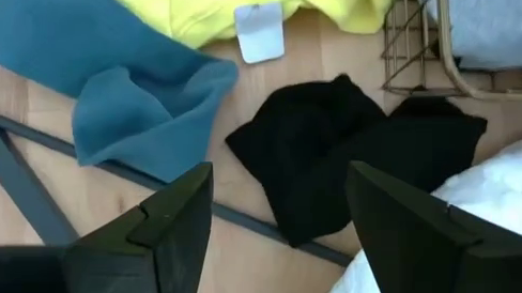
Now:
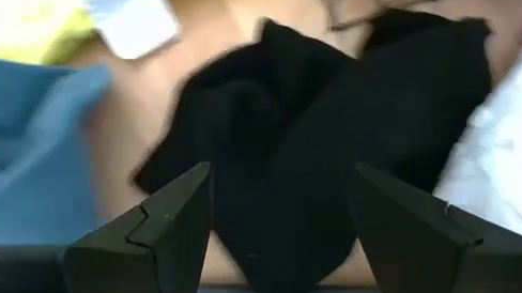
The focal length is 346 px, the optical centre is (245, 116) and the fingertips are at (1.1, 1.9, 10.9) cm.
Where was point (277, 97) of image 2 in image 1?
[334, 125]
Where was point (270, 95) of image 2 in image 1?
[330, 123]
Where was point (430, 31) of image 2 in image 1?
[444, 118]
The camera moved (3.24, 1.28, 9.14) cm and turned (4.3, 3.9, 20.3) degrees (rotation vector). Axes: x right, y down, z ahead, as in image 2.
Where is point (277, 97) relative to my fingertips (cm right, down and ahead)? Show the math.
Match in image 1: (334, 125)
Lens distortion: small
Corrected for the turn = (334, 125) rotated by (-4.3, -3.9, -20.3) degrees = (312, 123)
Parallax in x = 312 - 277 = 35 px
Pixels from centre = 312 - 245 = 67 px
Depth = (focal length * move right - pixels from centre * move ahead) / parallax = (346 * 3.24 - 67 * 9.14) / 35 = (1121.04 - 612.38) / 35 = 508.66 / 35 = 14.5 cm
Right of the camera = (x - centre x) * depth / focal length = (277 - 245) * 14.5 / 346 = 1.3 cm
Down from the camera = (y - centre y) * depth / focal length = (97 - 116) * 14.5 / 346 = -0.8 cm
Offset = (right, down, depth) - fingertips = (1.3, -0.8, 14.5) - (1.1, 1.9, 10.9) = (0.2, -2.7, 3.6) cm
Between the fingers? no
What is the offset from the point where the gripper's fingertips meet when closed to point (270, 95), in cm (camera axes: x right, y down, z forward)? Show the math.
Match in image 1: (330, 123)
Lens distortion: small
Corrected for the turn = (330, 123) rotated by (-4.3, -3.9, -20.3) degrees = (308, 123)
Parallax in x = 308 - 270 = 38 px
Pixels from centre = 308 - 245 = 63 px
Depth = (focal length * move right - pixels from centre * move ahead) / parallax = (346 * 3.24 - 63 * 9.14) / 38 = (1121.04 - 575.82) / 38 = 545.22 / 38 = 14.3 cm
Right of the camera = (x - centre x) * depth / focal length = (270 - 245) * 14.3 / 346 = 1.0 cm
Down from the camera = (y - centre y) * depth / focal length = (95 - 116) * 14.3 / 346 = -0.9 cm
Offset = (right, down, depth) - fingertips = (1.0, -0.9, 14.3) - (1.1, 1.9, 10.9) = (-0.1, -2.8, 3.4) cm
Between the fingers? no
